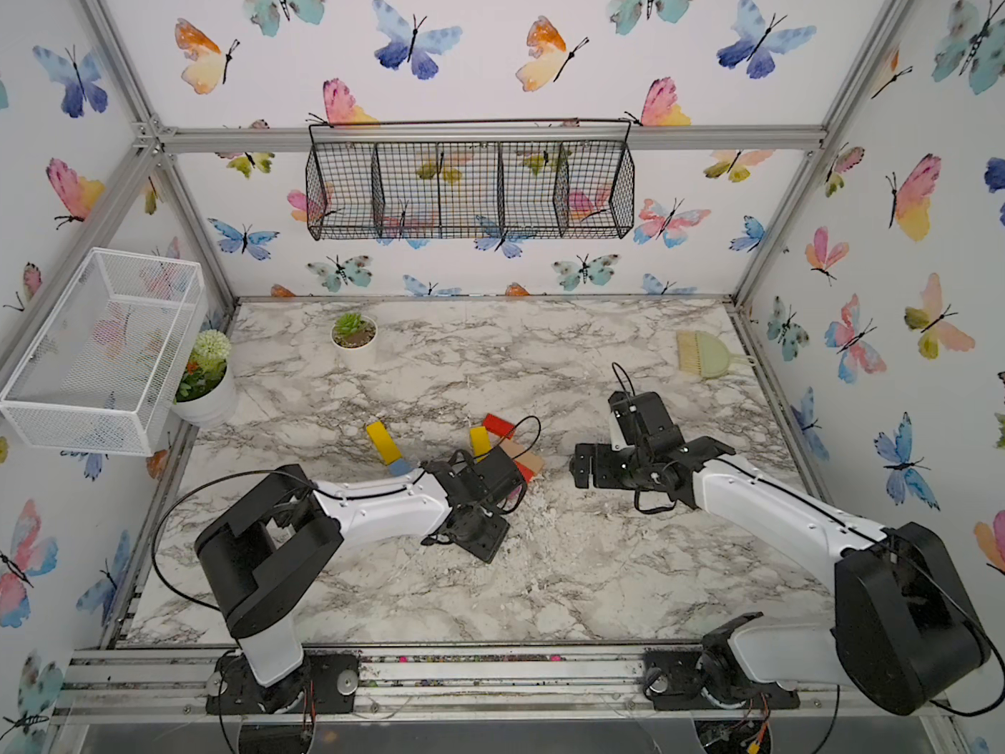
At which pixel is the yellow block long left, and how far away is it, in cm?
(390, 453), 98.3 cm
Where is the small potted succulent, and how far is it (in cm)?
(354, 334), 105.8 cm
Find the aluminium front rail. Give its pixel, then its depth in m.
(601, 677), 0.763 m
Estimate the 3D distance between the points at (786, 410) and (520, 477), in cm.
70.2
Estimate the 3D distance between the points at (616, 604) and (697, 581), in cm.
13.8
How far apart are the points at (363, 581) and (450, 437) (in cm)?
29.1
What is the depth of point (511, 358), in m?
1.131
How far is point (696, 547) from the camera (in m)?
0.879
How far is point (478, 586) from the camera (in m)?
0.841
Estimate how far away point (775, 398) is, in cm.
110.4
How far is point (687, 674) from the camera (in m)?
0.752
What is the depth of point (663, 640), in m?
0.800
